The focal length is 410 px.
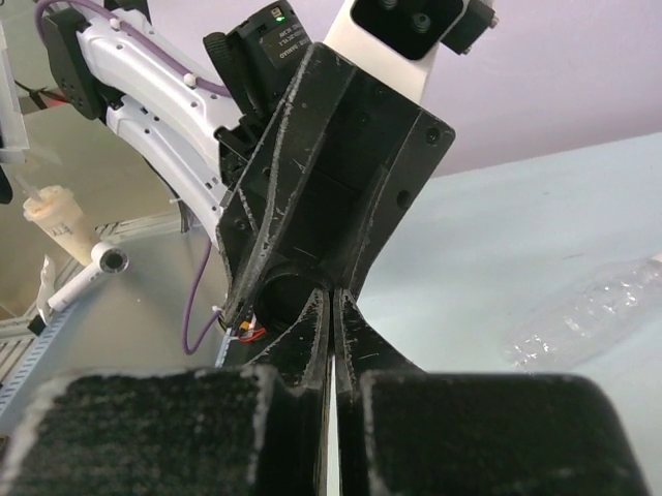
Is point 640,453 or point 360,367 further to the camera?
point 640,453

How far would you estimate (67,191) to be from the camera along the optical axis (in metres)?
0.750

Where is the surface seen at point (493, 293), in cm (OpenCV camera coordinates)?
(19.9, 5.5, 50.7)

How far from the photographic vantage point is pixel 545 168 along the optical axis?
26.10 inches

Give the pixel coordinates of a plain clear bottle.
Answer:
[590, 319]

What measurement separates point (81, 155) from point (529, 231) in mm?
924

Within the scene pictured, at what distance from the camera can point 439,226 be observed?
0.630 meters

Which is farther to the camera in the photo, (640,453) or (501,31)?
(501,31)

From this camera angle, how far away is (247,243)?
0.193 metres

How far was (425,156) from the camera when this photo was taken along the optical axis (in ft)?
0.620

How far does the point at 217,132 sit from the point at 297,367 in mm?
292

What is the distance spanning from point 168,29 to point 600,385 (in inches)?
30.21

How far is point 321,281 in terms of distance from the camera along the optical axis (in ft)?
0.489

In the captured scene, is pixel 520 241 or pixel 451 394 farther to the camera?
pixel 520 241

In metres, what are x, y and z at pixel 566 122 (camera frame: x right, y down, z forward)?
(0.406, -0.226, 0.705)

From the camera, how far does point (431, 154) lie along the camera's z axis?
0.622ft

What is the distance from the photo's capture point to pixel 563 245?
53.4 cm

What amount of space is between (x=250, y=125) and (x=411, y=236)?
0.387m
